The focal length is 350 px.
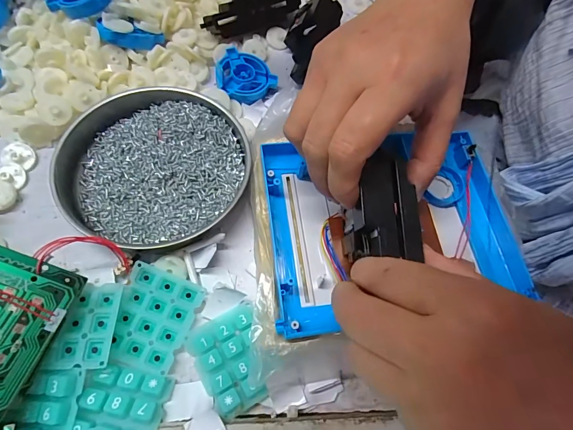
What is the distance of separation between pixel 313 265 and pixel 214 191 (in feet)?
0.324

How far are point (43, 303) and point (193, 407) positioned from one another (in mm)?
106

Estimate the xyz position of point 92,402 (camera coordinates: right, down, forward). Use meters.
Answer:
(-0.110, 0.106, 0.196)

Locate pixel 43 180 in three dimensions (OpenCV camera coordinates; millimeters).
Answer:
(-186, -26, 265)

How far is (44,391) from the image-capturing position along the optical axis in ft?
0.624

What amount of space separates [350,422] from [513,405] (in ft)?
0.376

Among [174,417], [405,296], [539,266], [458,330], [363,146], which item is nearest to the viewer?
[458,330]

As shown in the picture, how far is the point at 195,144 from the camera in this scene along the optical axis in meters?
0.279

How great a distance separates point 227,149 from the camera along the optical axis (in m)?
0.280

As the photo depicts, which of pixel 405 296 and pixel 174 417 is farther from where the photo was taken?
pixel 174 417

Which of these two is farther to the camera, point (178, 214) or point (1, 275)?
point (178, 214)

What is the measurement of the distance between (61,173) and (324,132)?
192 mm

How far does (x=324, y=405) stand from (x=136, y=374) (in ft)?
0.392

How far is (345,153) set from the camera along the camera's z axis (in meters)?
0.168

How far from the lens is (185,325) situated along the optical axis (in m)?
0.226

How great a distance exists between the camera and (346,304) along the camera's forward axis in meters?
0.156

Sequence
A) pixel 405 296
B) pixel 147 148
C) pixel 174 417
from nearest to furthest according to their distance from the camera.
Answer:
1. pixel 405 296
2. pixel 174 417
3. pixel 147 148

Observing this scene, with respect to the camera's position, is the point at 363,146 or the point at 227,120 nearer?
the point at 363,146

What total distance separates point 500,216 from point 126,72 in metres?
0.314

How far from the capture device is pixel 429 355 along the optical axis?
0.414 feet

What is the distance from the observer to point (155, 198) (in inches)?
10.24

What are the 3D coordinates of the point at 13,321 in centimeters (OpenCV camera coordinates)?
(-14.4, 5.6, 18.2)

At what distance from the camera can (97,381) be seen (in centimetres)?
20.4
